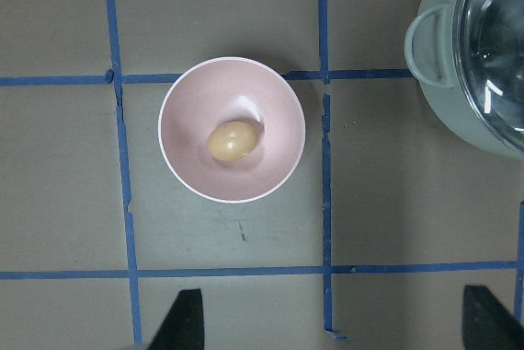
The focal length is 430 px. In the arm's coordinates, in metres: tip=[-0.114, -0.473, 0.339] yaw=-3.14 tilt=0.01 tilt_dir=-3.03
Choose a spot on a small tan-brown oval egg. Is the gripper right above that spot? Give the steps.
Small tan-brown oval egg: pixel (233, 139)
Where the gripper would land: (306, 161)
Gap right in the image: about -0.079 m
Gap up in the image: about 0.032 m
Image right, in the arm's axes = (cos(yaw), sin(yaw)) = (cos(-3.14), sin(-3.14)) = (-1.000, -0.002)
Image up, in the arm's axes = (-sin(yaw), cos(yaw)) = (0.002, -1.000)
Move = gap right * image right + gap up * image up = -0.079 * (-1.000, -0.002) + 0.032 * (0.002, -1.000) = (0.079, -0.032) m
Goal = tip + move = (-0.114, -0.473) + (0.079, -0.032) = (-0.035, -0.505) m
Distance to move = sqrt(0.079^2 + (-0.032)^2) = 0.085 m
Lined up (within 0.02 m)? 0.085 >= 0.02, so no
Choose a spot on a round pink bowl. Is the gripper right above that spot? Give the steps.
Round pink bowl: pixel (223, 89)
Where the gripper would land: (306, 161)
Gap right in the image: about -0.092 m
Gap up in the image: about 0.086 m
Image right, in the arm's axes = (cos(yaw), sin(yaw)) = (cos(-3.14), sin(-3.14)) = (-1.000, -0.002)
Image up, in the arm's axes = (-sin(yaw), cos(yaw)) = (0.002, -1.000)
Move = gap right * image right + gap up * image up = -0.092 * (-1.000, -0.002) + 0.086 * (0.002, -1.000) = (0.092, -0.086) m
Goal = tip + move = (-0.114, -0.473) + (0.092, -0.086) = (-0.022, -0.559) m
Distance to move = sqrt(0.092^2 + (-0.086)^2) = 0.126 m
Lined up (within 0.02 m)? 0.126 >= 0.02, so no
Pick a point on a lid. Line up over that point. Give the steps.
Lid: pixel (521, 13)
Where the gripper would land: (306, 161)
Gap right in the image: about 0.223 m
Gap up in the image: about 0.157 m
Image right, in the arm's axes = (cos(yaw), sin(yaw)) = (cos(-3.14), sin(-3.14)) = (-1.000, -0.002)
Image up, in the arm's axes = (-sin(yaw), cos(yaw)) = (0.002, -1.000)
Move = gap right * image right + gap up * image up = 0.223 * (-1.000, -0.002) + 0.157 * (0.002, -1.000) = (-0.223, -0.157) m
Goal = tip + move = (-0.114, -0.473) + (-0.223, -0.157) = (-0.337, -0.630) m
Distance to move = sqrt((-0.223)^2 + (-0.157)^2) = 0.273 m
Lined up already (within 0.02 m)? 0.273 >= 0.02, so no
